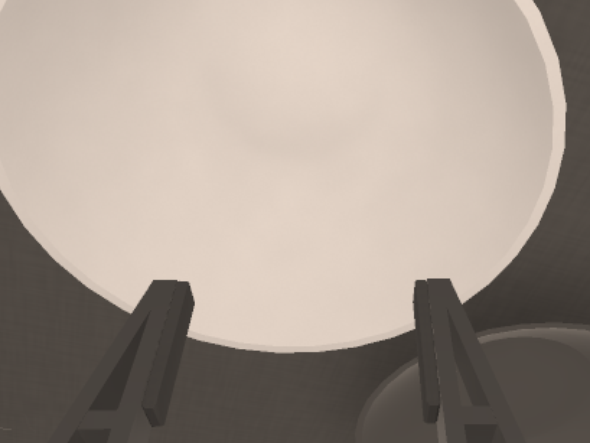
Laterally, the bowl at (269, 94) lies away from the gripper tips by seventeen millimetres to the left.
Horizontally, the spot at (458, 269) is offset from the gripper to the right.
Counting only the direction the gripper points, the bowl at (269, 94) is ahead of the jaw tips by eighty-seven millimetres.
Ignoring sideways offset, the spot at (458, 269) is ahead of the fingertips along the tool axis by forty-four millimetres.
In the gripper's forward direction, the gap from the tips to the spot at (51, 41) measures sixty millimetres.
